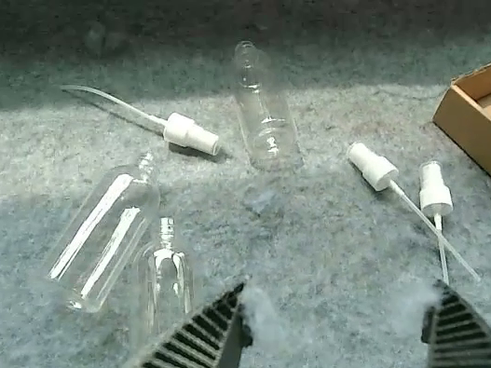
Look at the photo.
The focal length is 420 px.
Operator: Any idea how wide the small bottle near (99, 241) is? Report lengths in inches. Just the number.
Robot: 1.7
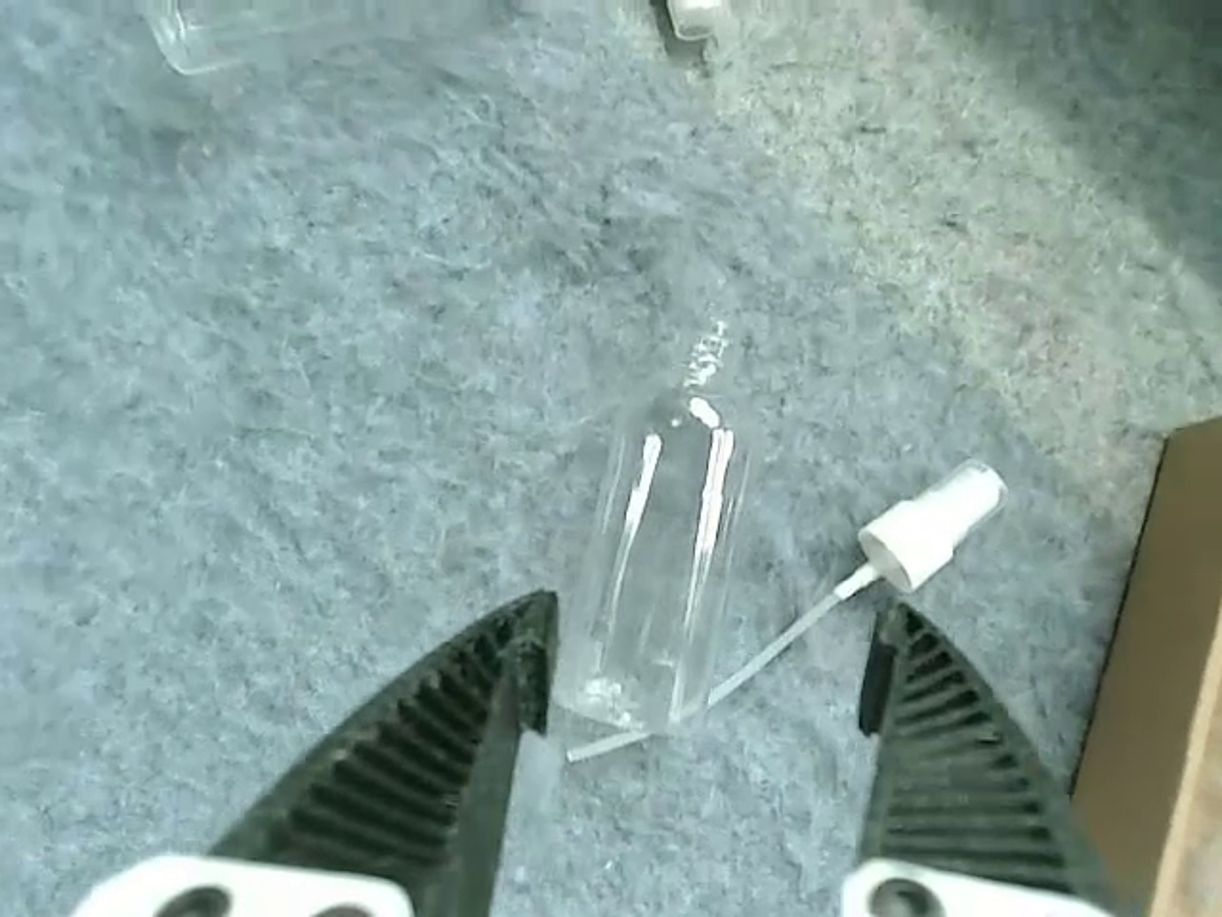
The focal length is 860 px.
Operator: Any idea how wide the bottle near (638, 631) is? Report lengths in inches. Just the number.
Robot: 1.6
